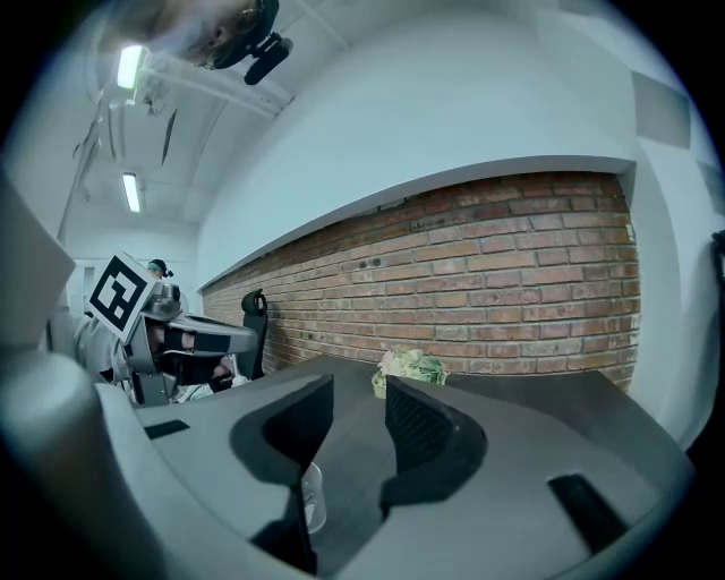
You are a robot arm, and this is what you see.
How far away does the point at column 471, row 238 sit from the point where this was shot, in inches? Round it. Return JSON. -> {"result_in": 20}
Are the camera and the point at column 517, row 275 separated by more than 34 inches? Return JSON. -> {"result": false}
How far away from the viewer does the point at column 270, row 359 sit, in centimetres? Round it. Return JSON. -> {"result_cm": 125}
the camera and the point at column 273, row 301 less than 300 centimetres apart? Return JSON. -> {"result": true}
